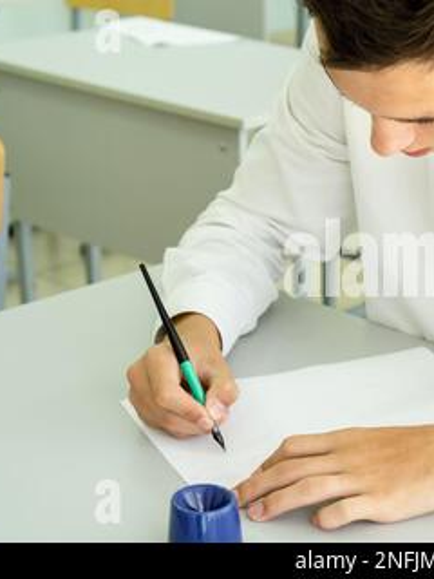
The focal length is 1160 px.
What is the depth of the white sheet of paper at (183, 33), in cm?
305.7
